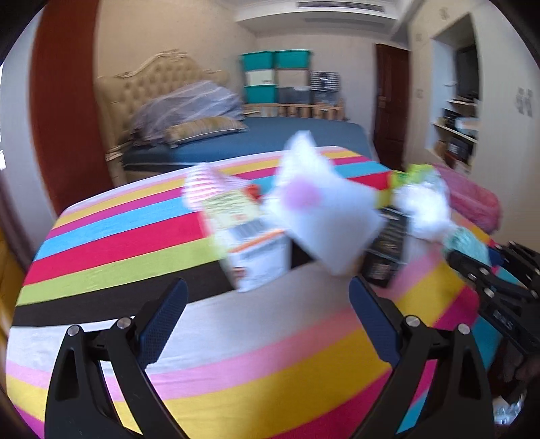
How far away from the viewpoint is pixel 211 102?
1728 millimetres

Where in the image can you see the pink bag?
[473, 203]

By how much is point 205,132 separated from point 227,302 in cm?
135.2

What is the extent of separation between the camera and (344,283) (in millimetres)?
182

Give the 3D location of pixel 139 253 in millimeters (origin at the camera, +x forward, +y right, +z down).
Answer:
(221, -162, 38)

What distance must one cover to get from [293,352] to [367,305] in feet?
0.259

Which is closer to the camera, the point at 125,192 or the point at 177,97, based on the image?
the point at 125,192

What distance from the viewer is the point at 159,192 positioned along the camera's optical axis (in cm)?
35.4

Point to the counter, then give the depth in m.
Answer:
(101, 243), 0.235 m

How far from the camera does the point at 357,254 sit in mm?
161

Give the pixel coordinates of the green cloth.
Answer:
(467,241)

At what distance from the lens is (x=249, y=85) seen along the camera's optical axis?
10.041 feet

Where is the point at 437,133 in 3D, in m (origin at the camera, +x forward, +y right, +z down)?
(1.457, 1.709, -0.904)

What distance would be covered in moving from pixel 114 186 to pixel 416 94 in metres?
3.072

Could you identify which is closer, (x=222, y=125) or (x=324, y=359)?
(x=324, y=359)

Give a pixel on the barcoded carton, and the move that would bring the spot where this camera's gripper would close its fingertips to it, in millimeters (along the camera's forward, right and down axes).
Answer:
(250, 250), offset (26, -14, -14)

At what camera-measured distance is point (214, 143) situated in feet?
3.957

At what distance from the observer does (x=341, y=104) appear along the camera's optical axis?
2.798m

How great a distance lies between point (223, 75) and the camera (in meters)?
2.486

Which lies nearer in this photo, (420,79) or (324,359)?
(324,359)

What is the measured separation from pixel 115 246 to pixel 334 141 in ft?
4.111
